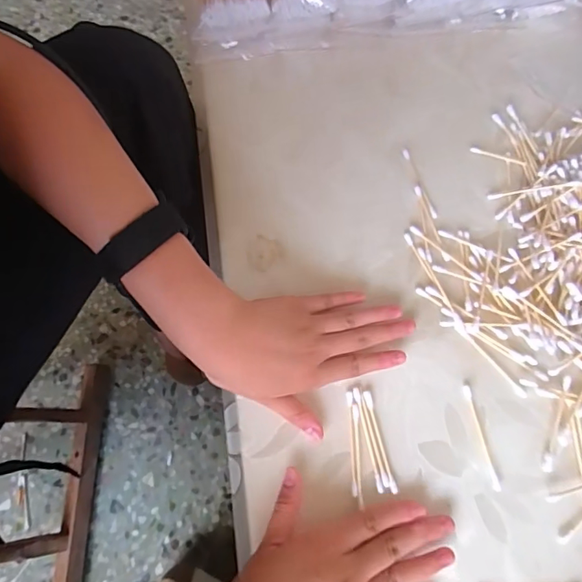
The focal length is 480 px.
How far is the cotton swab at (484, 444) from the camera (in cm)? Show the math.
Endpoints: (464, 383), (497, 492)
True size ≈ 8.2 cm
Apparent size = √((497 - 464)² + (492 - 383)²) = 114 px
Depth = focal length × true size / apparent size = 480 × 8.2 / 114 = 34.5 cm
